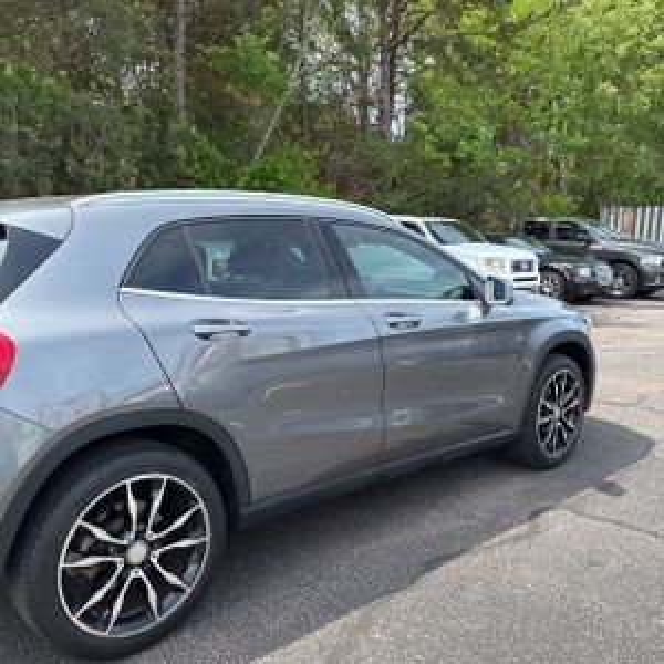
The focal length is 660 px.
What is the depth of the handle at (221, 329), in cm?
224.8
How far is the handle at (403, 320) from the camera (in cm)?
289.2
